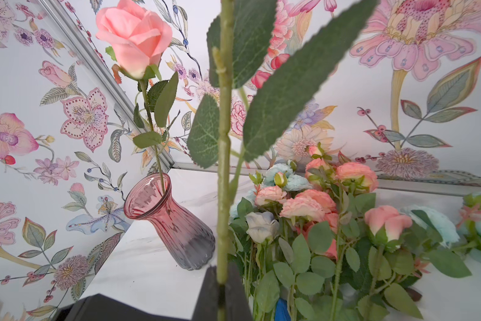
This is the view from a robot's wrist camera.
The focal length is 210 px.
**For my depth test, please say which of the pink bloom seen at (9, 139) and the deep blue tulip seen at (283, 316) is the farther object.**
the pink bloom

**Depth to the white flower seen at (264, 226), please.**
approx. 36.9 cm

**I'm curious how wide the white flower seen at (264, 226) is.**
approx. 5.4 cm

